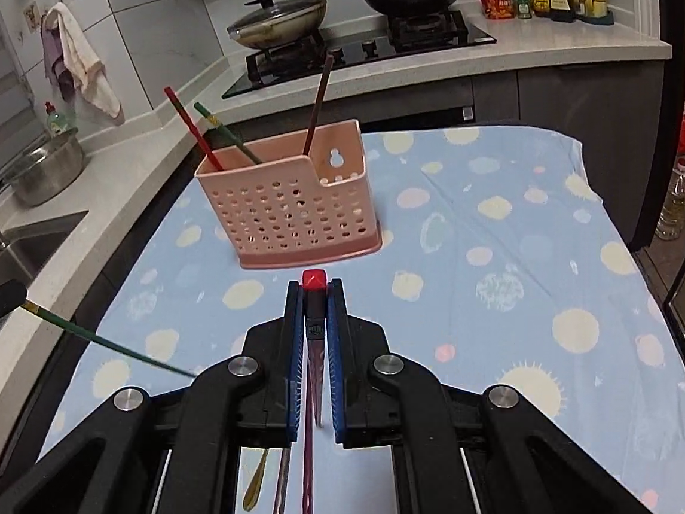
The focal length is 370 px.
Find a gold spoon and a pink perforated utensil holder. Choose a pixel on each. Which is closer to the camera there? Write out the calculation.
Gold spoon: at (254, 483), depth ≈ 24.1 cm
Pink perforated utensil holder: at (290, 201), depth ≈ 40.0 cm
Depths: 24.1 < 40.0
Closer: gold spoon
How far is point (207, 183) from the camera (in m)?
0.400
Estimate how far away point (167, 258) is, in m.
0.531
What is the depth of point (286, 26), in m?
0.951
